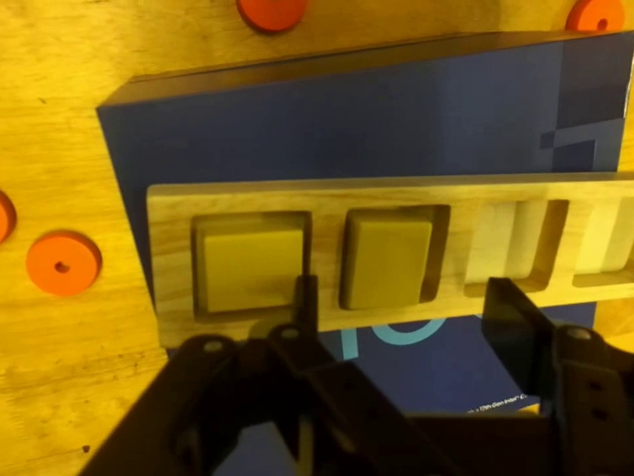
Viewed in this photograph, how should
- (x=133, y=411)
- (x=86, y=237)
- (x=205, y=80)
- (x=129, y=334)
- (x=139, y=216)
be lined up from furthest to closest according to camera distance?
1. (x=129, y=334)
2. (x=86, y=237)
3. (x=205, y=80)
4. (x=139, y=216)
5. (x=133, y=411)

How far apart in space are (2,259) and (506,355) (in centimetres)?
26.0

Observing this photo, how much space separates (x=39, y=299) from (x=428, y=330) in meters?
0.220

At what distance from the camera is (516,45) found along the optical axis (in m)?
0.171

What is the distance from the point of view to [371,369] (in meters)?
0.207

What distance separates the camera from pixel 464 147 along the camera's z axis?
178 millimetres

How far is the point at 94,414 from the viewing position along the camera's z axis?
317mm

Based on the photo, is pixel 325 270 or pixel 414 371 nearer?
pixel 325 270

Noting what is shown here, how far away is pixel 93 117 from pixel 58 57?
31 mm

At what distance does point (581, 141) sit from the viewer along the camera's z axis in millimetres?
190

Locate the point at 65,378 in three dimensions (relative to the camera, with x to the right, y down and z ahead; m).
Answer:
(-0.157, 0.088, 0.302)

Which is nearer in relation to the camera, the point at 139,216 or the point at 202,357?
the point at 202,357

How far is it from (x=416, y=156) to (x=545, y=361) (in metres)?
0.082

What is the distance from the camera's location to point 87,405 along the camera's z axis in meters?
0.313

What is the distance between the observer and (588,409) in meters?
0.088

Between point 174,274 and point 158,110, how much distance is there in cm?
5.0

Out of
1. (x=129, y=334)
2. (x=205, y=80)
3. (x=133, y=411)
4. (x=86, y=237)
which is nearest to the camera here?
(x=133, y=411)

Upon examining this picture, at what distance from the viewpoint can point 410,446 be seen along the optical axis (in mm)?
76

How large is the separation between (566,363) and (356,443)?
0.054 m

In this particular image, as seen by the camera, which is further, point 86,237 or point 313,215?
point 86,237

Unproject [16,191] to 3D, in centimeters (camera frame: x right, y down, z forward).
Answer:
(-15.8, -2.5, 25.5)

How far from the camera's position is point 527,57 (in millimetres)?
171

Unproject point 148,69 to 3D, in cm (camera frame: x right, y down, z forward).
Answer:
(-8.7, -8.7, 25.0)
